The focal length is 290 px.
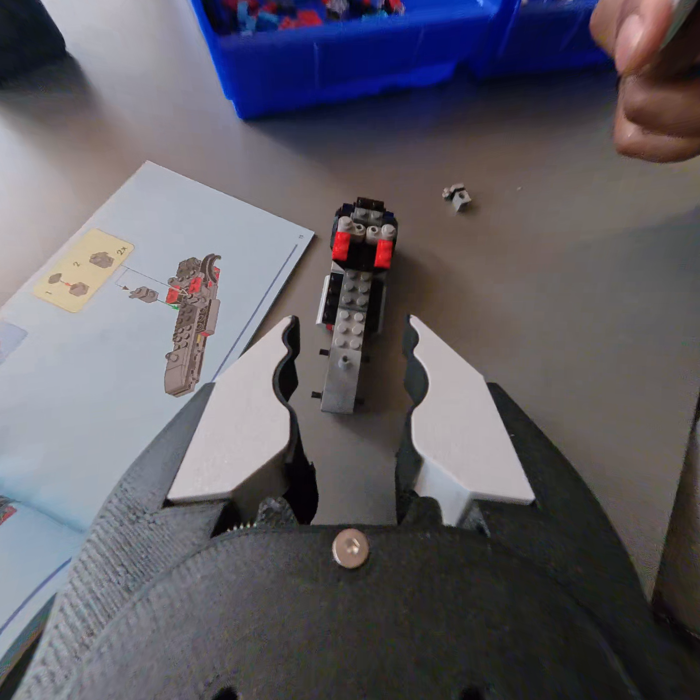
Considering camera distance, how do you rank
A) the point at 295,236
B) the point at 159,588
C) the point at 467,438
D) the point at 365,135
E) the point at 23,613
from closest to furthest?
1. the point at 159,588
2. the point at 467,438
3. the point at 23,613
4. the point at 295,236
5. the point at 365,135

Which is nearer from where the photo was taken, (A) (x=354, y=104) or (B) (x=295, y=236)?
(B) (x=295, y=236)

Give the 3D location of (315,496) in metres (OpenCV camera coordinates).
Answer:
(-0.017, 0.073, 0.146)

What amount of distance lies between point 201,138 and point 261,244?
10.3 centimetres

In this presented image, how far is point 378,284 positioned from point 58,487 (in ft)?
0.608

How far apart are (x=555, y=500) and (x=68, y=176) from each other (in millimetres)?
297

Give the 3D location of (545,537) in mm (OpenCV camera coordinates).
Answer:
(37, 35, 55)

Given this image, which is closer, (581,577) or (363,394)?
(581,577)

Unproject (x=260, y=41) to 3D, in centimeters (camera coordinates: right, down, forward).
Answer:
(-5.3, -18.3, 17.4)

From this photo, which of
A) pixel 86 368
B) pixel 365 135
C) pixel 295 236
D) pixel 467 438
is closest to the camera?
pixel 467 438

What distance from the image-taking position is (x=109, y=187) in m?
0.191

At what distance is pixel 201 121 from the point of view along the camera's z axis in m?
0.218

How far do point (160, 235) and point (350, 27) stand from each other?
0.583 feet

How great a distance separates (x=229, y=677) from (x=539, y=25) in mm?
377

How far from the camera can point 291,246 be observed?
190 mm

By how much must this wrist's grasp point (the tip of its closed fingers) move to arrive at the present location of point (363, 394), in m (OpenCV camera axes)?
(0.007, 0.041, 0.013)

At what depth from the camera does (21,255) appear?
0.170 metres

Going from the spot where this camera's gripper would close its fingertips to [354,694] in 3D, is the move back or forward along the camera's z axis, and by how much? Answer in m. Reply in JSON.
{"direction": "back", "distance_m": 0.116}

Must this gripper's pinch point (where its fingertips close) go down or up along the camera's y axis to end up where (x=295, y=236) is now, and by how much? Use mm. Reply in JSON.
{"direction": "up", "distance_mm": 58}

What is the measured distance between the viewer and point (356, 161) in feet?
0.725

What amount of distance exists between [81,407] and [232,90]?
0.207 meters

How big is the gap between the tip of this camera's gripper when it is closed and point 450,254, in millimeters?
99

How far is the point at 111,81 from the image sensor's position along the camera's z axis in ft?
0.725

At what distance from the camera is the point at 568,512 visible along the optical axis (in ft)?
0.193

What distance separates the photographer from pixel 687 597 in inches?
6.39

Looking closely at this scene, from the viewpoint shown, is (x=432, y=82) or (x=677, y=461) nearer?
(x=677, y=461)

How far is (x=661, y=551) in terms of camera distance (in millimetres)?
155
